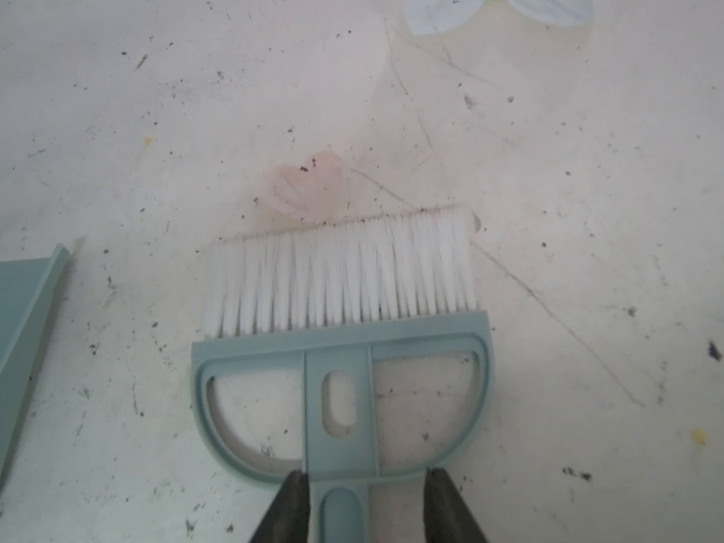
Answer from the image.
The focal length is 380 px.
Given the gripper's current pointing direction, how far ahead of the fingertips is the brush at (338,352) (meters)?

0.053 m

